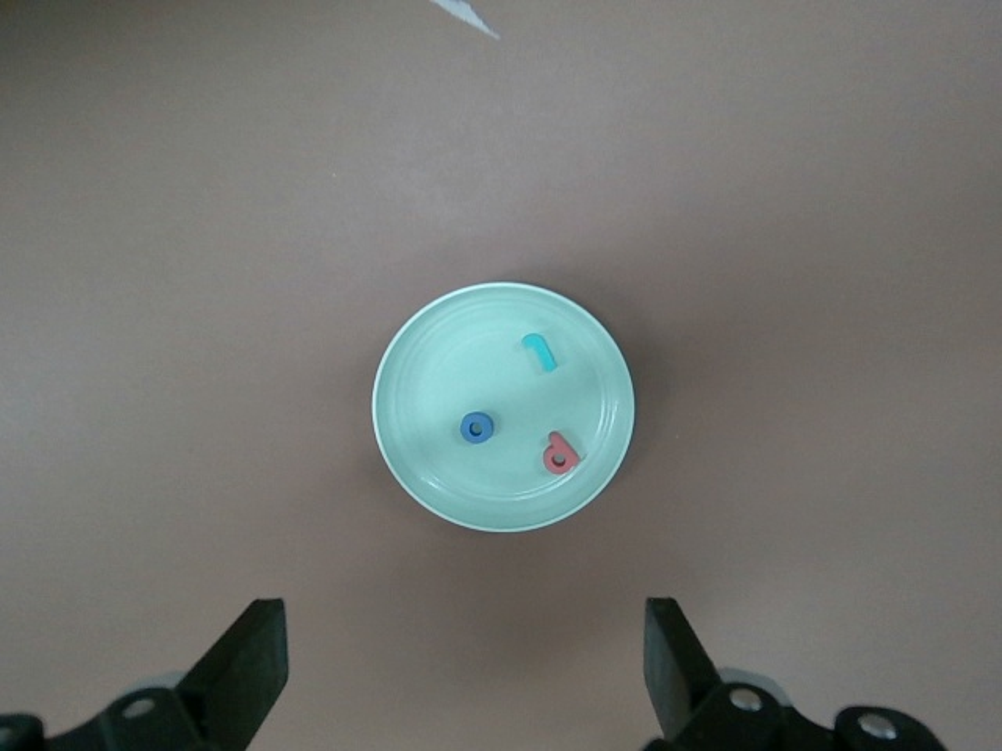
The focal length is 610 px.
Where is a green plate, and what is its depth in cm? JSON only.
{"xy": [457, 360], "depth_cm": 46.9}
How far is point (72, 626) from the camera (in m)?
0.535
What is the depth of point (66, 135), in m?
0.434
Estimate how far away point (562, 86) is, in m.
0.425
